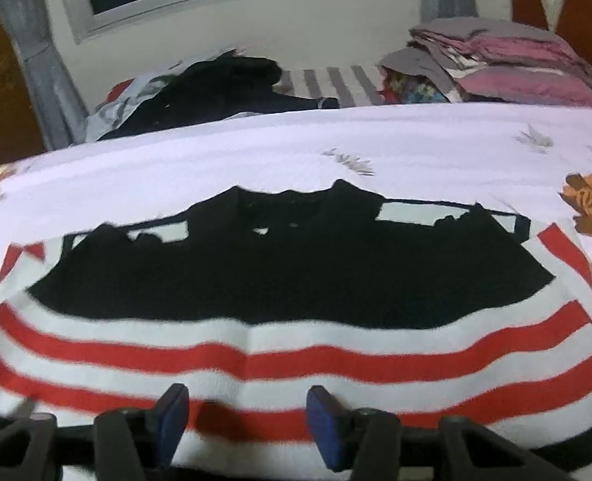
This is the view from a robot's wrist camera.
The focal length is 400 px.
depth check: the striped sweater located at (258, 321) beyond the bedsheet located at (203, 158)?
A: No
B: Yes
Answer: A: No
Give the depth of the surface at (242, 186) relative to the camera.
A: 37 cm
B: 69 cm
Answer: A: 37 cm
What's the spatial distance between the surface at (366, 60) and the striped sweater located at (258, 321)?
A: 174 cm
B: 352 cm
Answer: A: 174 cm
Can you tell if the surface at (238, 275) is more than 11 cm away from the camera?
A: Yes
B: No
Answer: A: Yes
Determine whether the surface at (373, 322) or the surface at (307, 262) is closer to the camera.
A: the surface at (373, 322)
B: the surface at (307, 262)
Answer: A: the surface at (373, 322)
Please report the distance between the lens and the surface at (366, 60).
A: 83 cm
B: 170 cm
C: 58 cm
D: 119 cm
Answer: B: 170 cm
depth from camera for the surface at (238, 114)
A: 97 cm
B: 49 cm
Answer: A: 97 cm
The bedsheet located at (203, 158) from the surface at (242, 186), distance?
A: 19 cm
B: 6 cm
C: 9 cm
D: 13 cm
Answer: C: 9 cm
